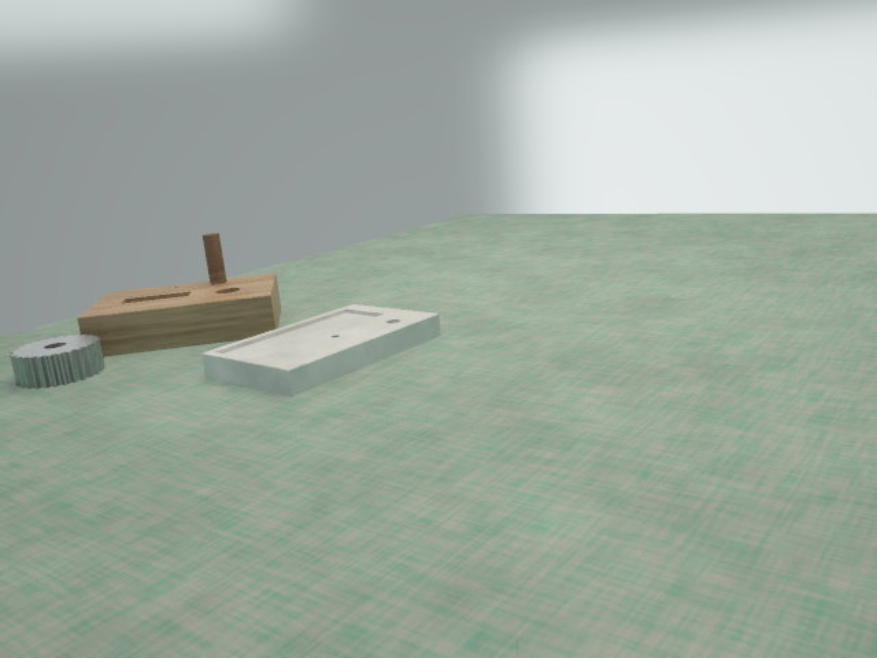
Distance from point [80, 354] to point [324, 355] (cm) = 18.8
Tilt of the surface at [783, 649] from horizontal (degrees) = 0
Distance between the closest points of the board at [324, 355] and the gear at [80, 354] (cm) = 9.2
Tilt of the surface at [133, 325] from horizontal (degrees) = 90
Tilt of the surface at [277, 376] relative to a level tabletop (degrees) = 89
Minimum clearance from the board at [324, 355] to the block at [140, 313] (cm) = 3.9
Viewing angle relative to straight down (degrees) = 75
